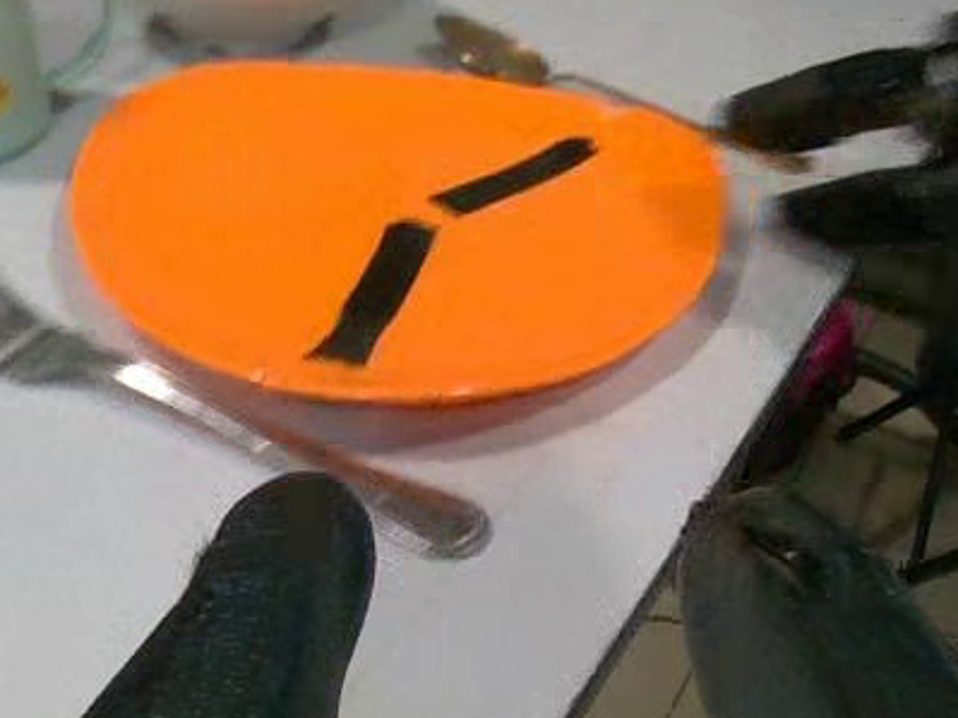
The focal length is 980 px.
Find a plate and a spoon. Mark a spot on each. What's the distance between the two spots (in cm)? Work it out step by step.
Plate: pixel (337, 234), depth ≈ 33.0 cm
Spoon: pixel (481, 49), depth ≈ 45.7 cm
Difference in the image plane ≈ 12.5 cm
Depth difference = 45.7 − 33.0 = 12.7 cm
Distance = √(difference in the image plane² + depth difference²) = √(12.5² + 12.7²) = 17.8 cm
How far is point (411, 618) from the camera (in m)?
0.22
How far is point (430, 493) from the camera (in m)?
0.25
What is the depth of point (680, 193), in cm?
35.0
